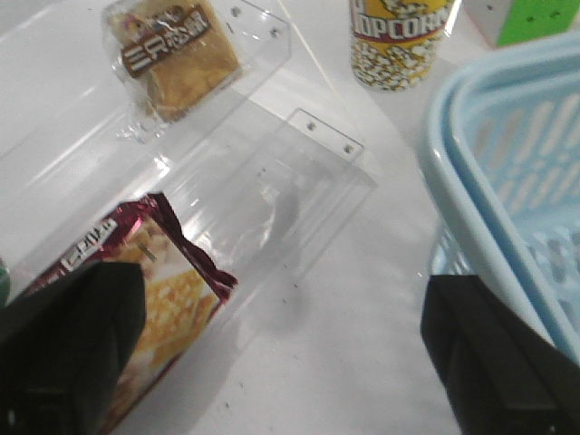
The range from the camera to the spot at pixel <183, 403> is 0.335 metres.
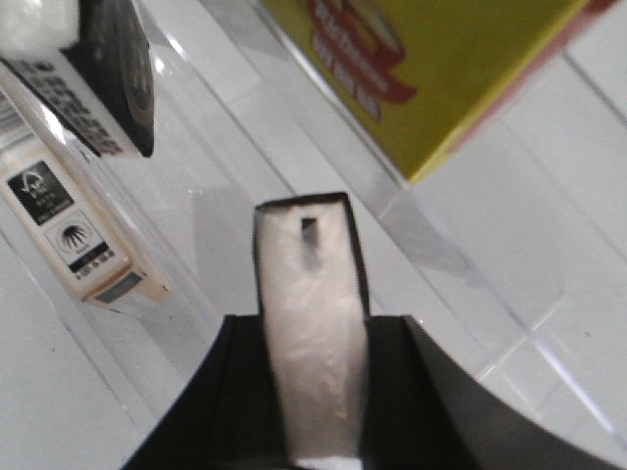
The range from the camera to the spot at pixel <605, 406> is 0.278 metres.
